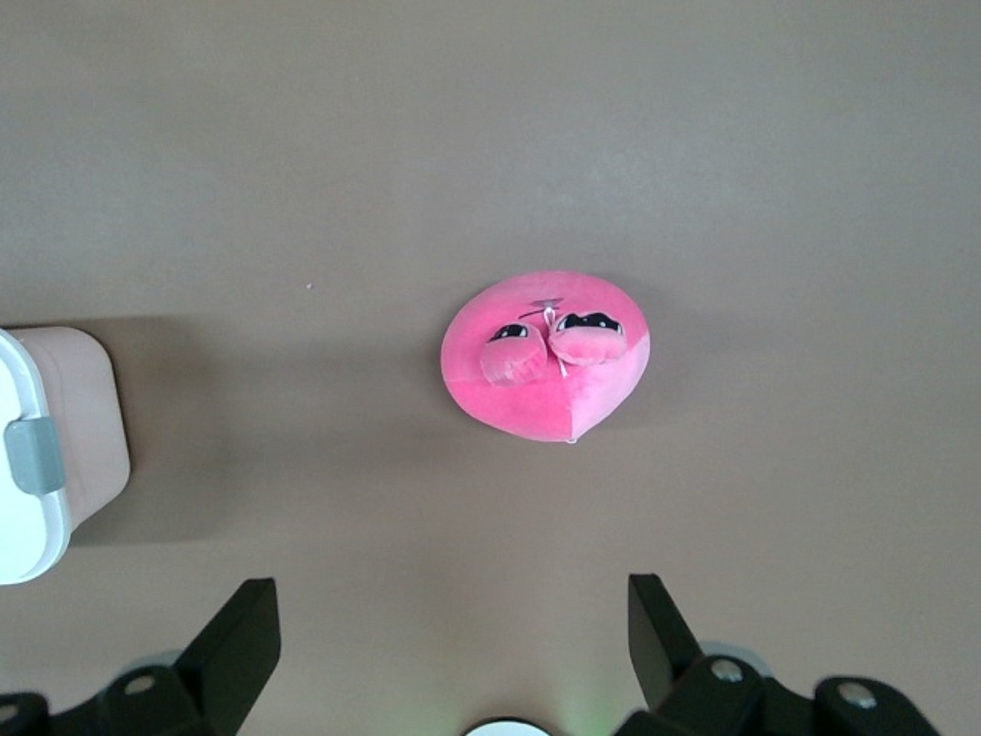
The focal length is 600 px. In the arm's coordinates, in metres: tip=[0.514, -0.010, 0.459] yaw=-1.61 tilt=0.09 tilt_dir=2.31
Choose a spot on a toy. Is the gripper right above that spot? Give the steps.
Toy: pixel (546, 351)
Where the gripper would land: (500, 382)
Gap right in the image: about 0.034 m
Gap up in the image: about 0.022 m
Image right, in the arm's axes = (cos(yaw), sin(yaw)) = (cos(-1.61), sin(-1.61)) = (-0.039, -0.999)
Image up, in the arm's axes = (-sin(yaw), cos(yaw)) = (0.999, -0.039)
Move = gap right * image right + gap up * image up = 0.034 * (-0.039, -0.999) + 0.022 * (0.999, -0.039) = (0.021, -0.035) m
New position = tip + move = (0.514, -0.010) + (0.021, -0.035) = (0.535, -0.045) m
Distance to move = sqrt(0.021^2 + (-0.035)^2) = 0.041 m
Lined up (within 0.02 m)? 0.041 >= 0.02, so no
